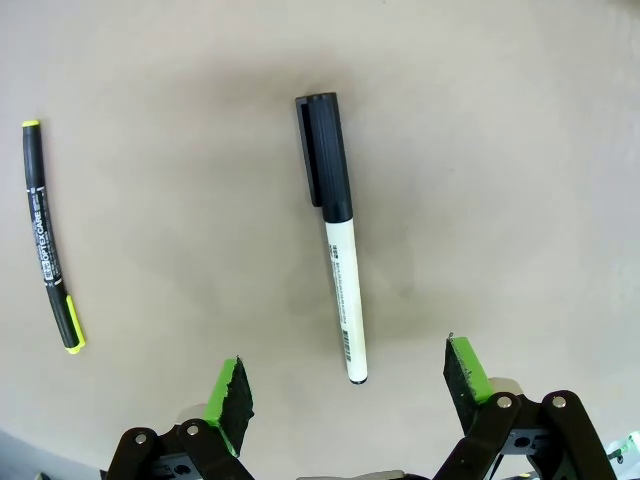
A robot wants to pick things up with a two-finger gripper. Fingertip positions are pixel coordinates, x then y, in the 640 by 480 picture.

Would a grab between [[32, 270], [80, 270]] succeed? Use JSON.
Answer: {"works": true}

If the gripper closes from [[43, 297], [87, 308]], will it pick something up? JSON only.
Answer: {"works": true}

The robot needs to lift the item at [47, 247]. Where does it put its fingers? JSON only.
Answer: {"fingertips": [[30, 245], [68, 247]]}

